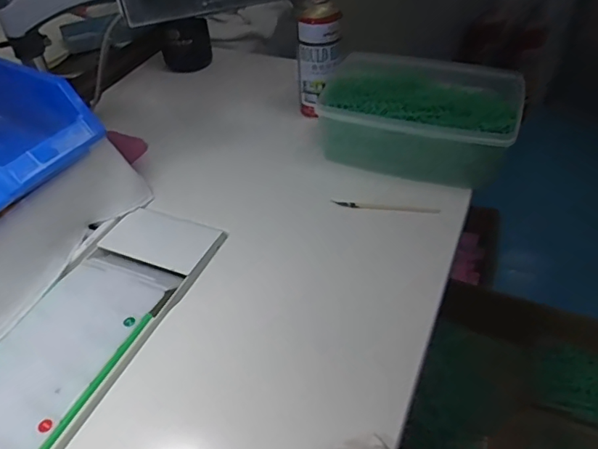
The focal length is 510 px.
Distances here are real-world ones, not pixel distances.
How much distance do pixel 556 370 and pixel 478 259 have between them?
2.706 feet

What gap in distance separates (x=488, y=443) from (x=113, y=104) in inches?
32.81

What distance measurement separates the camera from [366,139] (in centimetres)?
64.6

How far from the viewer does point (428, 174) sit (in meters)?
0.658

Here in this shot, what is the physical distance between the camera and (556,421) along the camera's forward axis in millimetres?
669

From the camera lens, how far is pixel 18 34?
705mm

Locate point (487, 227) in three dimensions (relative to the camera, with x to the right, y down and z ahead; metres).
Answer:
(0.515, 0.007, 1.393)

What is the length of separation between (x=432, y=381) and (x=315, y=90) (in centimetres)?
44.9

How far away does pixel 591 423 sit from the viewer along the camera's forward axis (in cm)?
66.0

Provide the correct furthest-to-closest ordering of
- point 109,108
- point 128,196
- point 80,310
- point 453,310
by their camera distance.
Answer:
point 109,108, point 453,310, point 128,196, point 80,310

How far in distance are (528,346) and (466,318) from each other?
9.6cm

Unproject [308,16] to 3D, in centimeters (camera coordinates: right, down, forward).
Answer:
(1.4, -29.4, 71.9)

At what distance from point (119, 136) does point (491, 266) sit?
116.2cm

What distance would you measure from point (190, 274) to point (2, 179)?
0.205 m

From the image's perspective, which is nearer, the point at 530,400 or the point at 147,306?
the point at 147,306

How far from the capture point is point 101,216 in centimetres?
62.8

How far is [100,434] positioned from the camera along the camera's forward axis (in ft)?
2.316

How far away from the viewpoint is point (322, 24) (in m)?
0.702

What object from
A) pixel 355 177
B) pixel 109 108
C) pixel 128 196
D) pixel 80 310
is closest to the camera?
pixel 80 310

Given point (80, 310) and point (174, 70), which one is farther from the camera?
point (174, 70)

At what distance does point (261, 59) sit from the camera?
958 millimetres

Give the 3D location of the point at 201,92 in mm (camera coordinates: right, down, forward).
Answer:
(-187, -252, 975)
